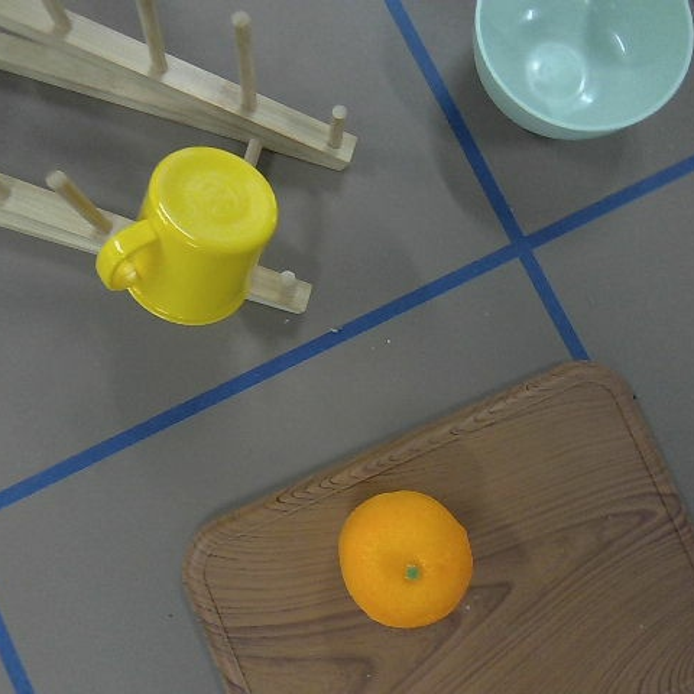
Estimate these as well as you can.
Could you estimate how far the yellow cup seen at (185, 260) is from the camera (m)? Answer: 0.310 m or so.
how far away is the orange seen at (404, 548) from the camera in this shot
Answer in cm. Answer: About 34.3 cm.
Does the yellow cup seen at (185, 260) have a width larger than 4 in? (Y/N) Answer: N
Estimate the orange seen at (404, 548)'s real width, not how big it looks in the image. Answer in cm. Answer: I'd say 7.0 cm.
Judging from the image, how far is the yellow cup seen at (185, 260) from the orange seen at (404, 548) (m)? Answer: My estimate is 0.181 m.
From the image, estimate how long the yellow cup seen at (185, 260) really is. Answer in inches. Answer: 3.6 in, roughly.
